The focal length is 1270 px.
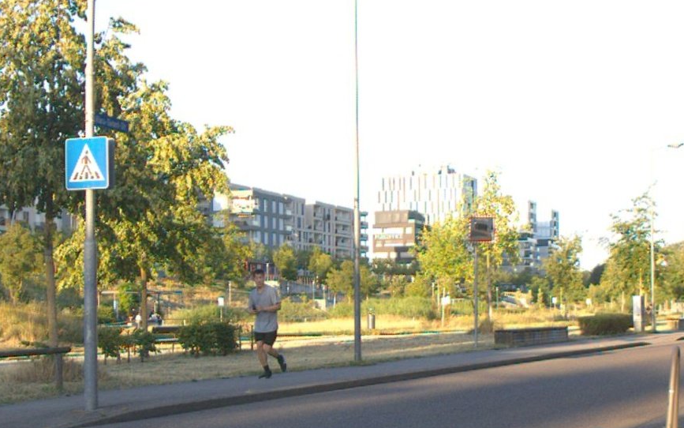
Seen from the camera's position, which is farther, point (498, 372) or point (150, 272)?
point (150, 272)

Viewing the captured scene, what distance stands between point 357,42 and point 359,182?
2664 millimetres

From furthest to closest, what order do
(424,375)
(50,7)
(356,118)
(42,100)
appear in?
1. (356,118)
2. (424,375)
3. (50,7)
4. (42,100)

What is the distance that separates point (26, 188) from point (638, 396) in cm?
983

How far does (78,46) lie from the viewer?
64.8 ft

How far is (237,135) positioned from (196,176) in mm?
1637

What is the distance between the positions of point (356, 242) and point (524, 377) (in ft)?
13.8

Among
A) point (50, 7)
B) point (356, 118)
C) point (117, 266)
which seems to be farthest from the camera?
point (117, 266)

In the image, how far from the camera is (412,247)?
7981 cm

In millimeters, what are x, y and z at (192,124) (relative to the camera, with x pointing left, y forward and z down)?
(3808, 32454, -2168)

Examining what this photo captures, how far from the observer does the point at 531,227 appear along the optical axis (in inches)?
1957

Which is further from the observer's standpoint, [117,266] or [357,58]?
[117,266]

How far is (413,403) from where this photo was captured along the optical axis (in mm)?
17847

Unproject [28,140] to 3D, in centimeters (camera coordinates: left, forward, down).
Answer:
(493, 1988, -110)

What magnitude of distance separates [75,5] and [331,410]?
779cm

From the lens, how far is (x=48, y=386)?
18.5m

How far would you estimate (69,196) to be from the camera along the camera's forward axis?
18526mm

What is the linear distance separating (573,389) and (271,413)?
6505 mm

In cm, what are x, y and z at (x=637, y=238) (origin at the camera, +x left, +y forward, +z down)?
(-1725, 7573, 143)

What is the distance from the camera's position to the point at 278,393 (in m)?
18.3

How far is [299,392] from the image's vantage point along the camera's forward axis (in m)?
19.0

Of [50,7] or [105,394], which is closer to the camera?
[105,394]

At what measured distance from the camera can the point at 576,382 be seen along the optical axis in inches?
890
